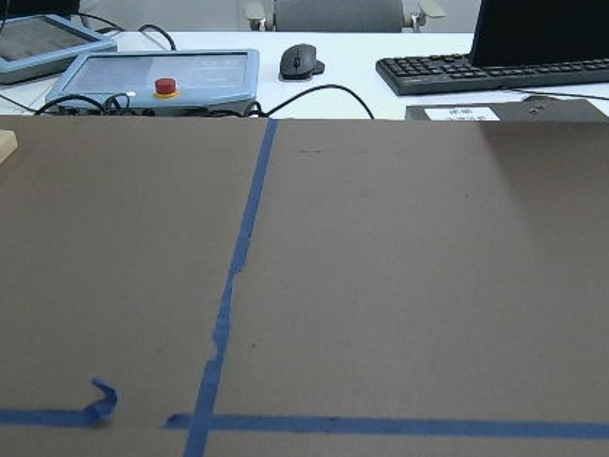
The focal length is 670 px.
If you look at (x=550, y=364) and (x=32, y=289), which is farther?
(x=32, y=289)

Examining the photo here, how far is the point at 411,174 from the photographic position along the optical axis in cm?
58.0

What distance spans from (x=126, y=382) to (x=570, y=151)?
1.481ft

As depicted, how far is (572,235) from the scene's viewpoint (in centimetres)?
49.6

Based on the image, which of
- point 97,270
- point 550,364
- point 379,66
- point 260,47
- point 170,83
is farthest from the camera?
point 260,47

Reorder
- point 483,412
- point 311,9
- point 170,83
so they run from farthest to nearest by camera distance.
1. point 311,9
2. point 170,83
3. point 483,412

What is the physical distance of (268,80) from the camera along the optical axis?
1.078m

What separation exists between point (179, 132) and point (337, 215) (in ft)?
0.708

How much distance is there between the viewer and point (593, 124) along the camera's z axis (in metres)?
0.669

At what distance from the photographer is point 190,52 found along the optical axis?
1.099 metres

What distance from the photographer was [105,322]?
0.415 metres

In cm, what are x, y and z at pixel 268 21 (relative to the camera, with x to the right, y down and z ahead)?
(-11.1, -65.1, 209.2)

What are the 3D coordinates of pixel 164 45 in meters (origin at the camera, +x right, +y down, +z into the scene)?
(-0.253, -0.330, 1.209)

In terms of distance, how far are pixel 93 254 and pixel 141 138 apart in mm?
197

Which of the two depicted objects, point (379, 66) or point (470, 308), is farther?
point (379, 66)

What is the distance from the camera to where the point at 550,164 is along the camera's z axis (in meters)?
0.596

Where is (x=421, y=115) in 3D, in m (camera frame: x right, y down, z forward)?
(0.136, -0.132, 0.779)

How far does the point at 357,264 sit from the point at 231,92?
0.547 m

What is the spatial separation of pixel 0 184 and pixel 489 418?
17.15 inches

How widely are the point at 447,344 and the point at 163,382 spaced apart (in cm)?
16.5

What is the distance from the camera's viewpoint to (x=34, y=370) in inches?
14.96

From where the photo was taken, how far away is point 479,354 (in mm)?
389
